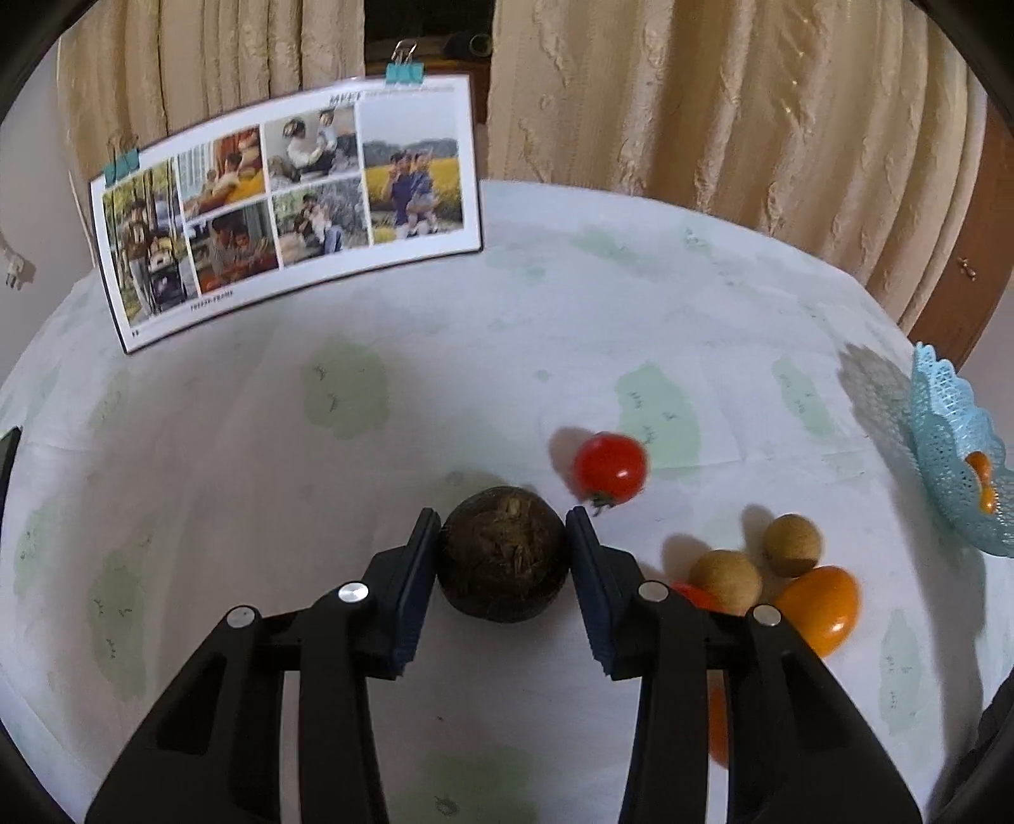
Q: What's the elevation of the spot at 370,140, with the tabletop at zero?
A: 92 millimetres
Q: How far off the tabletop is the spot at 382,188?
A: 56 millimetres
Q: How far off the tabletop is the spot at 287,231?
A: 42 millimetres
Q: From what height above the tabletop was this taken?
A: 134 millimetres
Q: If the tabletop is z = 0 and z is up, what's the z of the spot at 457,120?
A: 100 millimetres
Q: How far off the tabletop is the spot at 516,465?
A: 0 millimetres
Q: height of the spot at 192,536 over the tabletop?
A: 0 millimetres
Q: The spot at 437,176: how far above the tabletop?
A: 59 millimetres
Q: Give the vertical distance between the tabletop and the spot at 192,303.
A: 17 millimetres
